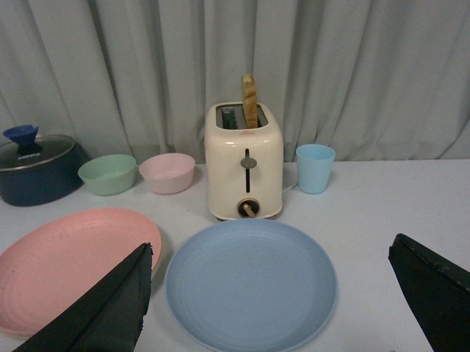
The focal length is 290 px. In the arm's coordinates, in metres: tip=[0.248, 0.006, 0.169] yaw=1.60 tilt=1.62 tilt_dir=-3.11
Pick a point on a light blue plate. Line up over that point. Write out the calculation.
Light blue plate: pixel (250, 282)
Going straight down, the gripper lands: below the picture
Offset right in the picture ≈ 0.004 m
Offset up in the picture ≈ 0.209 m
Picture right, in the arm's axes = (cos(yaw), sin(yaw)) = (cos(1.60), sin(1.60)) = (-0.029, 1.000)
Picture up, in the arm's axes = (-sin(yaw), cos(yaw)) = (-1.000, -0.029)
Move = offset right × picture right + offset up × picture up = 0.004 × (-0.029, 1.000) + 0.209 × (-1.000, -0.029) = (-0.209, -0.002) m
Goal = tip + move = (0.248, 0.006) + (-0.209, -0.002) = (0.039, 0.004) m
Distance to move = √((-0.209)² + (-0.002)²) = 0.209 m
Lined up before the move (within 0.02 m)? 0.209 ≥ 0.02, so no
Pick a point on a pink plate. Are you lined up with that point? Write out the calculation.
Pink plate: pixel (59, 260)
Going straight down, the gripper lands: below the picture
Offset right in the picture ≈ -0.284 m
Offset up in the picture ≈ 0.253 m
Picture right, in the arm's axes = (cos(yaw), sin(yaw)) = (cos(1.60), sin(1.60)) = (-0.029, 1.000)
Picture up, in the arm's axes = (-sin(yaw), cos(yaw)) = (-1.000, -0.029)
Move = offset right × picture right + offset up × picture up = -0.284 × (-0.029, 1.000) + 0.253 × (-1.000, -0.029) = (-0.245, -0.291) m
Goal = tip + move = (0.248, 0.006) + (-0.245, -0.291) = (0.003, -0.285) m
Distance to move = √((-0.245)² + (-0.291)²) = 0.380 m
Lined up (within 0.02 m)? 0.380 ≥ 0.02, so no
